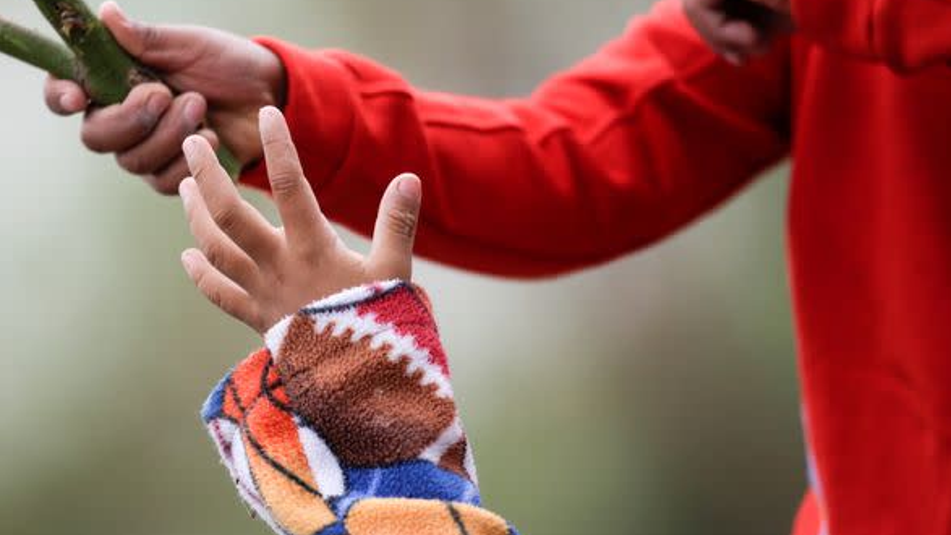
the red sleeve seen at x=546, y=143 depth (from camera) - 1.162 metres
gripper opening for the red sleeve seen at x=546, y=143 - 0.111 metres
